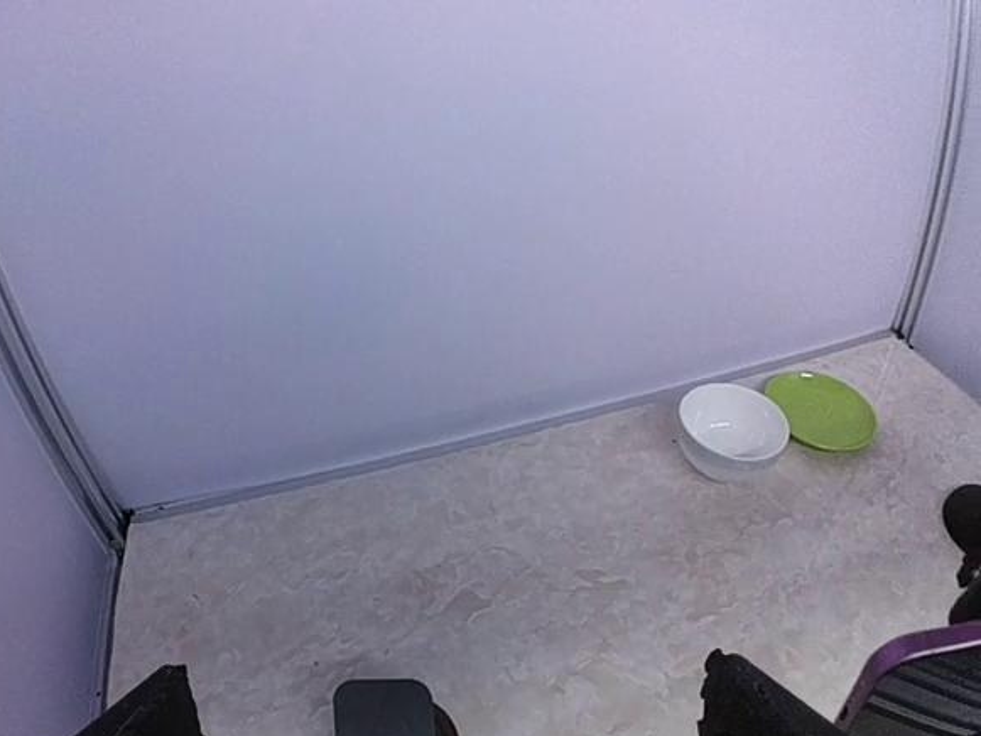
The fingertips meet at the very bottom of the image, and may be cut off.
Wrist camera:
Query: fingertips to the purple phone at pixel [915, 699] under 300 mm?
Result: Yes.
